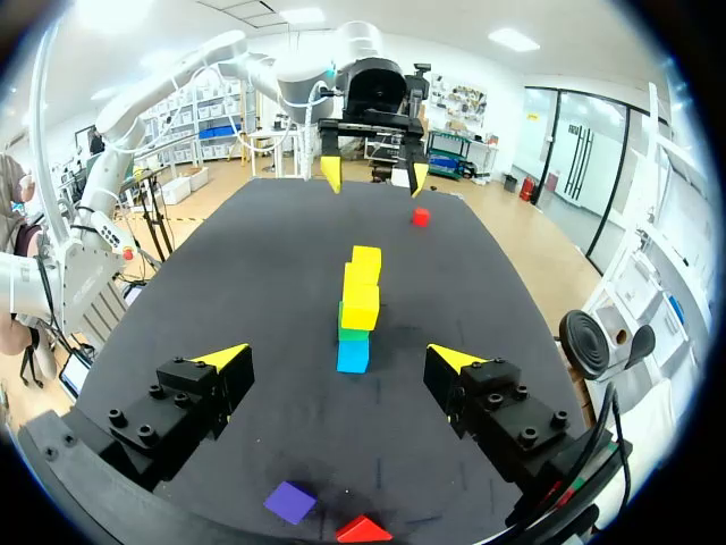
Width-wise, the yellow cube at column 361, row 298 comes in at 31 mm.
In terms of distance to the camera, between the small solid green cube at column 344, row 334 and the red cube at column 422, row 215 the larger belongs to the red cube.
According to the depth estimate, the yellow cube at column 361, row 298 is 206 mm from the camera.
